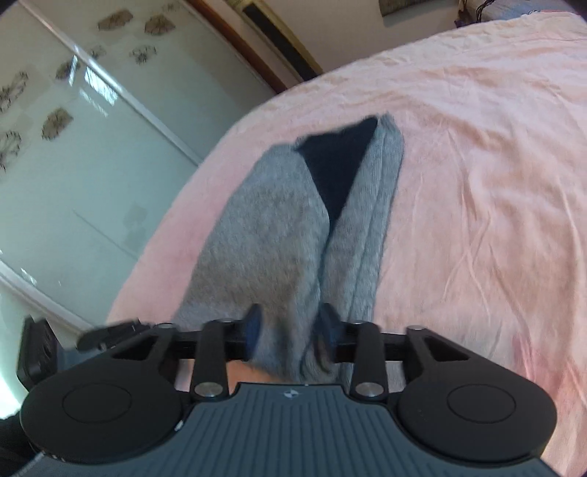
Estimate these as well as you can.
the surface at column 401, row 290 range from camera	0.16 metres.
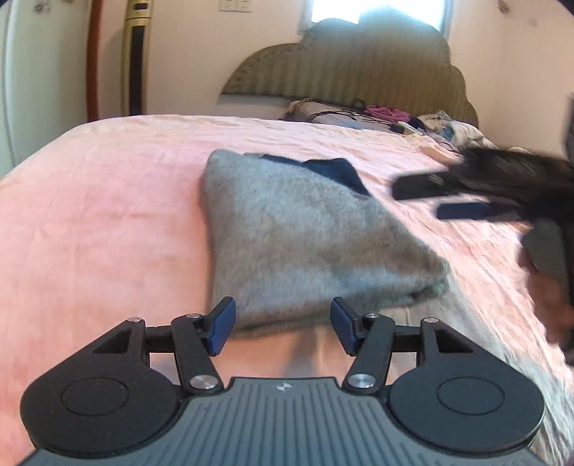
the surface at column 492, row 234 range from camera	0.34 metres.
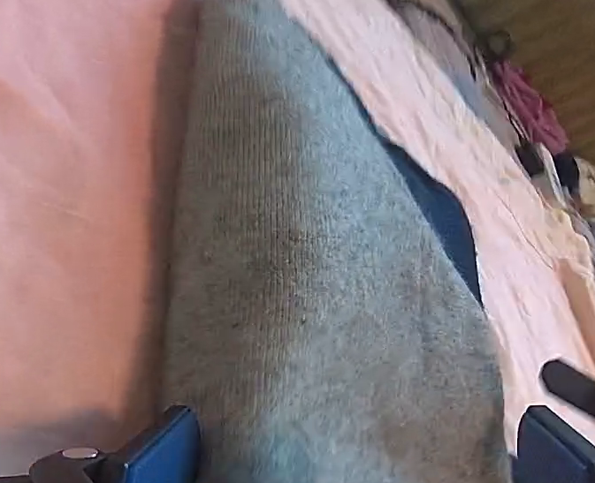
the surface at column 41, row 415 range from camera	0.15 metres.
